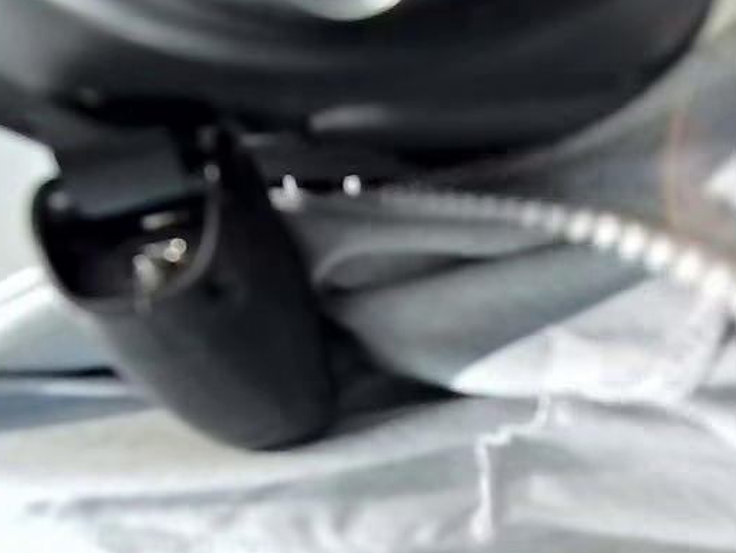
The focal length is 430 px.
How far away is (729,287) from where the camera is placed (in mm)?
79

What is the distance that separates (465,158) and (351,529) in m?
0.097

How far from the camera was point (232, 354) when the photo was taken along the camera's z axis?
65 mm

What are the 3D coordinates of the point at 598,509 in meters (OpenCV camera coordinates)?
(0.058, 0.058, 0.106)

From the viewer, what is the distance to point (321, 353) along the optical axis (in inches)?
3.25

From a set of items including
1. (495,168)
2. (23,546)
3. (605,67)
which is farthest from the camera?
(23,546)

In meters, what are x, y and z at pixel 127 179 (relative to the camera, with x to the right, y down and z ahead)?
(-0.030, -0.012, 0.054)

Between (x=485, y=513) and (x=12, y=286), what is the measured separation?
13.0cm

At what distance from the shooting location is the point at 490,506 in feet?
0.356

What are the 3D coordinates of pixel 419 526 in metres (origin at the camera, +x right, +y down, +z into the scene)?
(0.014, 0.066, 0.112)

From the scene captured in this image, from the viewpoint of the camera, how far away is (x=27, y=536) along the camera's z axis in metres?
0.115

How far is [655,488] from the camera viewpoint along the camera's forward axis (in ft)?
0.342

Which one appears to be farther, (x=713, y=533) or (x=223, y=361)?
(x=713, y=533)

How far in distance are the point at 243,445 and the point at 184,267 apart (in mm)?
49

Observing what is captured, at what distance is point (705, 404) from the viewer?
0.308 feet

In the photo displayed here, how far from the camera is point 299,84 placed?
51 mm

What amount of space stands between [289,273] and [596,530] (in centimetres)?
10.6

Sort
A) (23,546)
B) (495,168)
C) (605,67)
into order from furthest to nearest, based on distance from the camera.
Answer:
(23,546) → (495,168) → (605,67)

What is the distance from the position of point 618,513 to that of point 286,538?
3.31 inches

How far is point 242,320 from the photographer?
62 millimetres

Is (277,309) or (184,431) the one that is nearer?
(277,309)

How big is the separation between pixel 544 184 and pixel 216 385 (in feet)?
0.258

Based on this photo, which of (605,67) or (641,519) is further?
(641,519)
